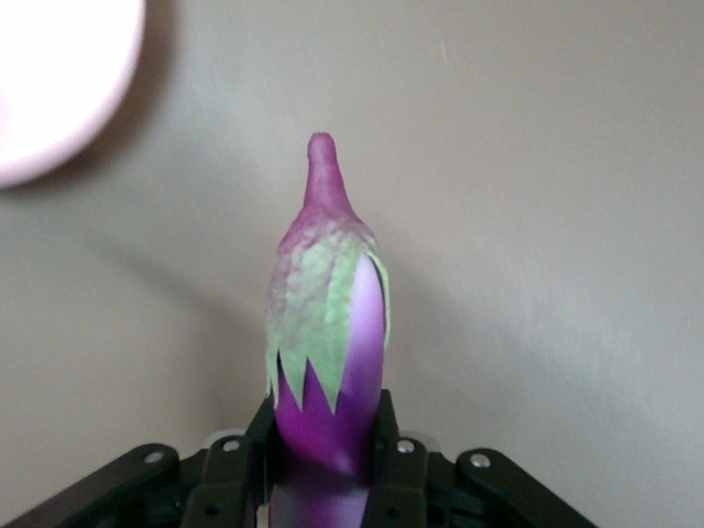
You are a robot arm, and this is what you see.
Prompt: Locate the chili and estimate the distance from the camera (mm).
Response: No chili in view, so I can't say.

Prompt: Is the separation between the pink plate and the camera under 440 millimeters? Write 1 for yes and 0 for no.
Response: 1

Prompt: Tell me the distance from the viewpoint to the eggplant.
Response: 113 millimeters

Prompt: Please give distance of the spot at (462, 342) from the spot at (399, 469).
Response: 167 millimeters

